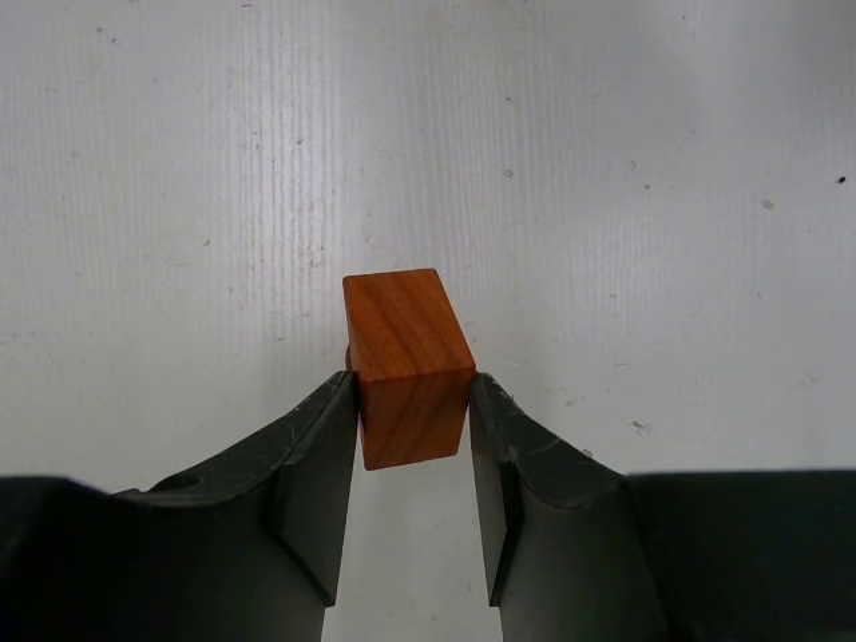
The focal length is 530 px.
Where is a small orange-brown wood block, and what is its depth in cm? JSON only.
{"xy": [408, 351], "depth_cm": 13.5}
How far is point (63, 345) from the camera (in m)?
0.206
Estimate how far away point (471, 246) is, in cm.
22.5
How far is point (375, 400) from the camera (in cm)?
13.4
